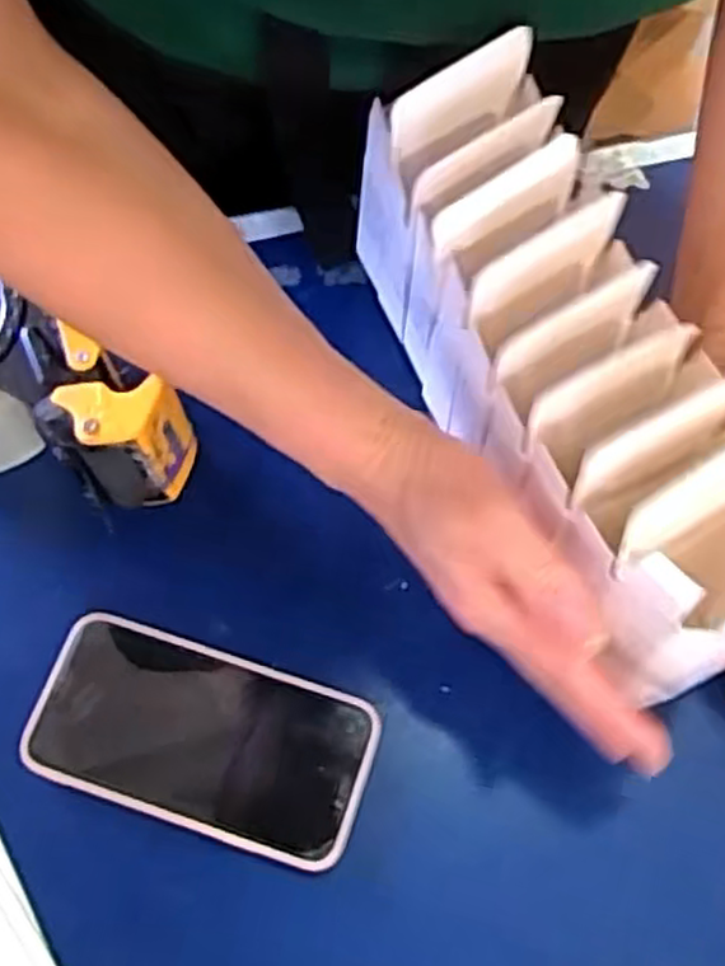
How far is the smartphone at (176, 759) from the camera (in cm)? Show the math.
Edges: (45, 686), (362, 795)
Real size parallel to the image plane ≈ 15.3 cm
Size in the image = sqrt((362 - 45)^2 + (795 - 686)^2) = 335 px
Focal length ≈ 930 px
Distance = focal length * real size / size in the image = 930 * 15.3 / 335 = 42.5 cm
